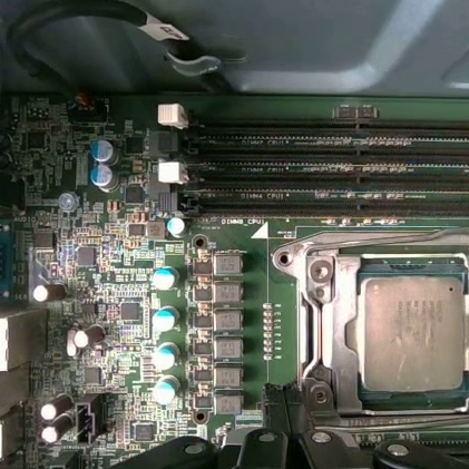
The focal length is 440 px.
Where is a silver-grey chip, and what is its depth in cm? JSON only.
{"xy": [226, 319], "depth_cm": 16.4}
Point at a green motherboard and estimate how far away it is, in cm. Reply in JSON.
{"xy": [100, 243], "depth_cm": 17.0}
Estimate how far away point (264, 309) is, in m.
0.171
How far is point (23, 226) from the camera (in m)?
0.169
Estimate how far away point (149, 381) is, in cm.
17.0
